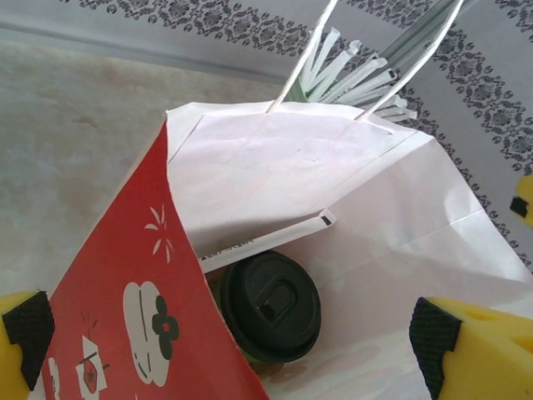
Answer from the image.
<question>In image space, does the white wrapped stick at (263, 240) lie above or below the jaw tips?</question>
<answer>above</answer>
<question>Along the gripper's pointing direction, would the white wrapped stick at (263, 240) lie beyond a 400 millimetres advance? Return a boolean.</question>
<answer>false</answer>
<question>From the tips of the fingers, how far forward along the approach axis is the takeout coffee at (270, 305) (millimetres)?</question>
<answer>138 millimetres</answer>
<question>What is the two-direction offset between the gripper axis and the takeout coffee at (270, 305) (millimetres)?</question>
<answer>30 millimetres to the right, 135 millimetres down</answer>
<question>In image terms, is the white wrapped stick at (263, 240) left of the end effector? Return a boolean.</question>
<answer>false</answer>
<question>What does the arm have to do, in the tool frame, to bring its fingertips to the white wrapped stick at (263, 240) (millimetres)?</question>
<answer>26 millimetres to the right, 105 millimetres down, 180 millimetres forward</answer>
